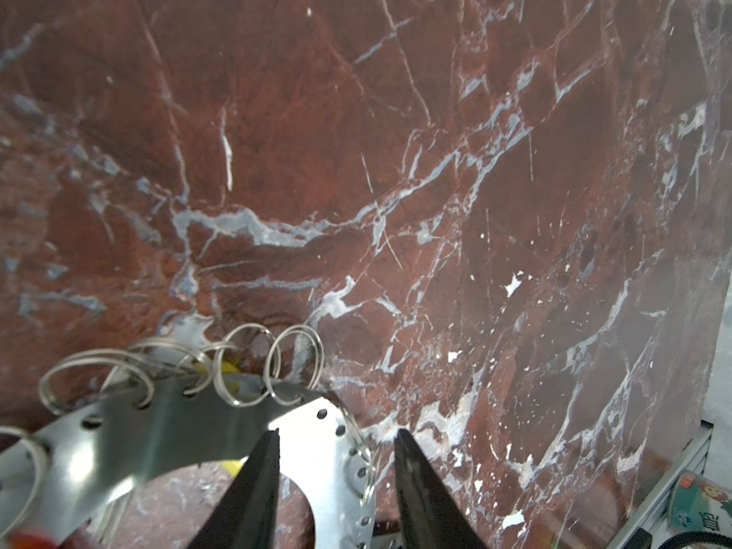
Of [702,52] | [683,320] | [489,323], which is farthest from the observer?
[683,320]

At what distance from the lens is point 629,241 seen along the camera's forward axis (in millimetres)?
239

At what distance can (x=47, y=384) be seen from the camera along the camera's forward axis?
70 mm

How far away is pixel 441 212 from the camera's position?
133mm

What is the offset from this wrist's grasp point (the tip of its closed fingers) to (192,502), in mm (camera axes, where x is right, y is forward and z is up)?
(-46, 1, -19)

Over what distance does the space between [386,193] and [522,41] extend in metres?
0.094

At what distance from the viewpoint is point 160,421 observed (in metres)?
0.083

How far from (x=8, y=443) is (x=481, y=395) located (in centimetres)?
18.4

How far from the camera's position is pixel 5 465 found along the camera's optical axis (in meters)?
0.065

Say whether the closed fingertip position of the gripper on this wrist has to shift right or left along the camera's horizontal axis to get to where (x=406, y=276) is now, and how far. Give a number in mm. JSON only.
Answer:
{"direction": "right", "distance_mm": 26}

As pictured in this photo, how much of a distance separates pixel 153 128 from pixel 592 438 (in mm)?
343

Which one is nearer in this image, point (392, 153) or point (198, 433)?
point (198, 433)

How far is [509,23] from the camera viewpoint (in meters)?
0.136

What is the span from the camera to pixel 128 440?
0.079 meters

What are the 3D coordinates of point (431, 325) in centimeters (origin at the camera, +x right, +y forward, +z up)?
(2.8, 14.2, -2.1)

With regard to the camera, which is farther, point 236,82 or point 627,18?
point 627,18

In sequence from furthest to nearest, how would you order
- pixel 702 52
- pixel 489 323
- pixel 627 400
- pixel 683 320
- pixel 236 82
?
pixel 683 320, pixel 627 400, pixel 702 52, pixel 489 323, pixel 236 82

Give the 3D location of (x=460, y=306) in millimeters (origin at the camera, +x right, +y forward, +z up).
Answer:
(44, 151, -14)

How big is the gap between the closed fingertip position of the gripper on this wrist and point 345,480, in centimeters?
3.6

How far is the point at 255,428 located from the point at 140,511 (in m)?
0.039

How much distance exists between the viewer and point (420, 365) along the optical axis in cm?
14.3

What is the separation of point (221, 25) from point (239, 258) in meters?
0.059

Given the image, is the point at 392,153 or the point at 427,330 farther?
the point at 427,330

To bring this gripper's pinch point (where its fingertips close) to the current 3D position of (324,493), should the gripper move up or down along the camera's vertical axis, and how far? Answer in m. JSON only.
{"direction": "down", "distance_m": 0.028}

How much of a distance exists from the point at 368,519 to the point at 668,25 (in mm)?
318

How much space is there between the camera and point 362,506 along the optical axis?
5.02 inches

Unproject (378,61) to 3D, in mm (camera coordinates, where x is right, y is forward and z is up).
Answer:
(4, 105, 68)
